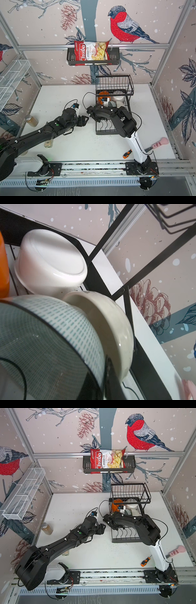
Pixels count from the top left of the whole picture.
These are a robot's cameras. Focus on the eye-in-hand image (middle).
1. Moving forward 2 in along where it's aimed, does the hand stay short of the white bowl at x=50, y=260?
yes
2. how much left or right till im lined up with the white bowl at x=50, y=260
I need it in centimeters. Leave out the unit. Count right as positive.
-6.8
